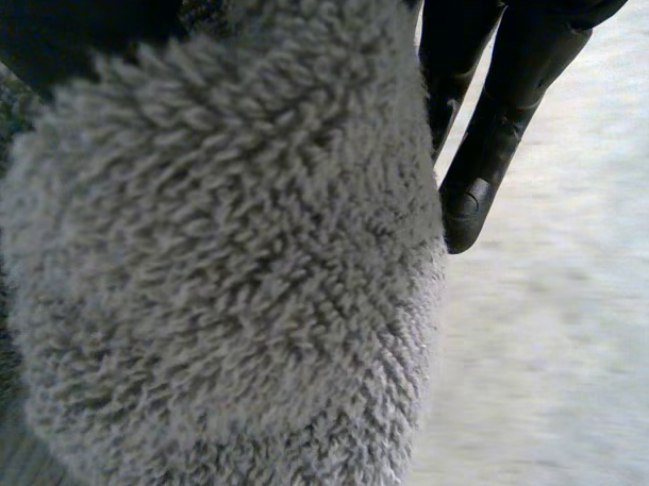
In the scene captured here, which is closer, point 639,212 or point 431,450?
point 431,450

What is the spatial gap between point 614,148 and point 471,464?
46.9 cm

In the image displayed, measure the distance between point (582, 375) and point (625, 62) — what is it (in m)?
0.499

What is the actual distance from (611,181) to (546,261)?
0.526ft

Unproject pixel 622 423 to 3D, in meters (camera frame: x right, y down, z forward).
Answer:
(0.321, 0.195, 0.447)

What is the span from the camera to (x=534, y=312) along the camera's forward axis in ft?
1.628

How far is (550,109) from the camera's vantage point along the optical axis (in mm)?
613

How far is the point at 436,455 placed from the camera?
1.439 ft

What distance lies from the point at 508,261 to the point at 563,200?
0.405 feet

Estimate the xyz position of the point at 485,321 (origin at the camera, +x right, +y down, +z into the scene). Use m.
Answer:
(0.190, 0.093, 0.492)

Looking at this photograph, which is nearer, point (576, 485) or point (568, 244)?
point (576, 485)

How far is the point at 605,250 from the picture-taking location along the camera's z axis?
1.724ft

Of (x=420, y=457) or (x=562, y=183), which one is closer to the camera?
(x=420, y=457)

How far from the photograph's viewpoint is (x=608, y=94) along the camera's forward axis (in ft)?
2.038

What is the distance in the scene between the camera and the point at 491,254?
1.722 ft

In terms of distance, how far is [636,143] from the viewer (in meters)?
0.587

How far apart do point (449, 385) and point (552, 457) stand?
0.124 m

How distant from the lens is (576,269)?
0.516 metres

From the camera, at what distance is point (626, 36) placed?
0.666 metres

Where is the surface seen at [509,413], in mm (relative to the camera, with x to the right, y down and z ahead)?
(201, 185, 453)

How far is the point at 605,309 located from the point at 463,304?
0.557 ft
